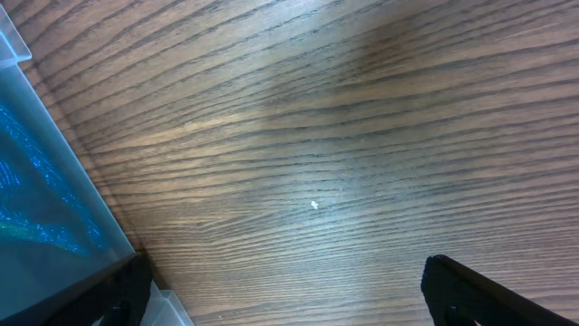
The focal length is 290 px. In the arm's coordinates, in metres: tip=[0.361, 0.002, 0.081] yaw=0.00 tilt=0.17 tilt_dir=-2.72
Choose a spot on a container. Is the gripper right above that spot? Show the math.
Container: at (45, 182)
Going straight down, the gripper lands at: (311, 148)
Offset right in the picture ≈ -0.186 m
Offset up in the picture ≈ -0.035 m
Picture right, in the arm's axes = (cos(yaw), sin(yaw)) = (cos(0.00), sin(0.00)) = (1.000, 0.000)
Picture up, in the arm's axes = (-sin(yaw), cos(yaw)) = (0.000, 1.000)
Move = offset right × picture right + offset up × picture up = -0.186 × (1.000, 0.000) + (-0.035) × (0.000, 1.000) = (-0.186, -0.035) m
Goal = tip + move = (0.361, 0.002) + (-0.186, -0.035) = (0.175, -0.033) m
Distance to move = √((-0.186)² + (-0.035)²) = 0.189 m
Lined up (within 0.02 m)? 0.189 ≥ 0.02, so no
